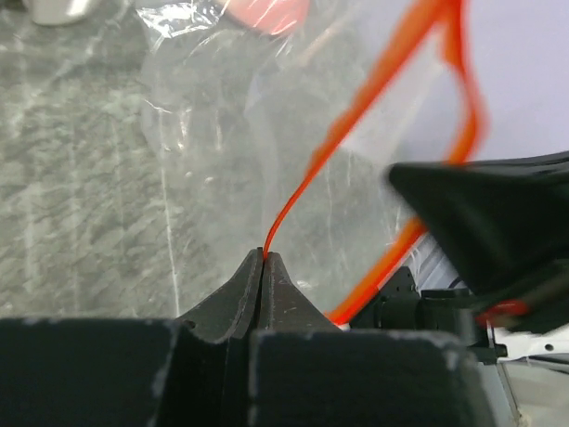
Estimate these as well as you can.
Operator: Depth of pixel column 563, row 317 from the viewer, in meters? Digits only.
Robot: 0.146
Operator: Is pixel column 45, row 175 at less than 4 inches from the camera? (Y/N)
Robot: N
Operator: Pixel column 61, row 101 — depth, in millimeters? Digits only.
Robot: 282
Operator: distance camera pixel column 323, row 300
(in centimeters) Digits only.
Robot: 44.0
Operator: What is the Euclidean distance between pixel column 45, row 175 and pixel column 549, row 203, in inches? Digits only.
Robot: 12.2
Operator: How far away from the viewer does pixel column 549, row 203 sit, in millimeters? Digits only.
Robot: 149
